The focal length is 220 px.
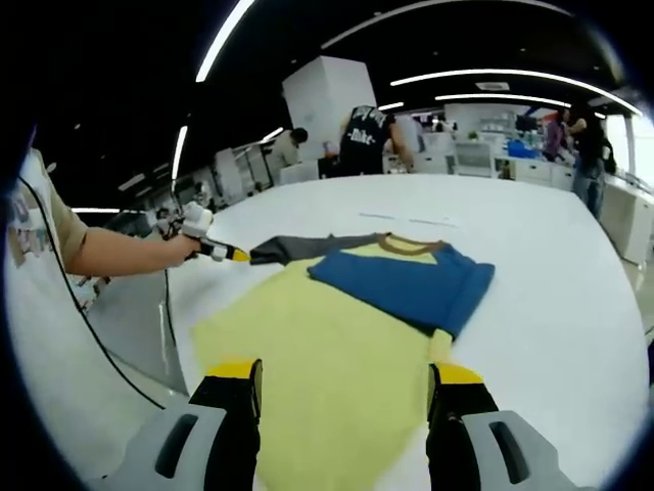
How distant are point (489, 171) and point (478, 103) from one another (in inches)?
173.17

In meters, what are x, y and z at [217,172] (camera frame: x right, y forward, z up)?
(-2.982, 4.457, 2.174)

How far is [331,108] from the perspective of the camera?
2627 mm

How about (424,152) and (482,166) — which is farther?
(424,152)

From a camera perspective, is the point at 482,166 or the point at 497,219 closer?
the point at 497,219

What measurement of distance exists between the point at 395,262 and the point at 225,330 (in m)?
0.302

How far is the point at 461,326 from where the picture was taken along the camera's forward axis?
0.207 meters

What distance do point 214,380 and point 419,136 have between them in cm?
273.4

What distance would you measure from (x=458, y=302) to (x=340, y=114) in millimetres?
3281

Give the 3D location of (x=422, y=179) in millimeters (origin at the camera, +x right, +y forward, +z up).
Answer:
(384, 877, 363)

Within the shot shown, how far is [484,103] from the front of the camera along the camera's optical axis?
11.614 ft

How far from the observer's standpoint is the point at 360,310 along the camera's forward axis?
0.279 m

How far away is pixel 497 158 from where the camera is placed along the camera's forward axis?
1.543m

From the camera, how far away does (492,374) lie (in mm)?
146

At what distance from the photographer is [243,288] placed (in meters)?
0.407

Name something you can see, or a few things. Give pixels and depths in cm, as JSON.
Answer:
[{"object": "brown collar", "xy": [409, 243], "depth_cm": 40.5}, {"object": "yellow T-shirt", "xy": [317, 357], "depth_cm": 22.6}]

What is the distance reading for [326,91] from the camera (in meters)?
2.505

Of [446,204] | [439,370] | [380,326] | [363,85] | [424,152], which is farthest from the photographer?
[363,85]
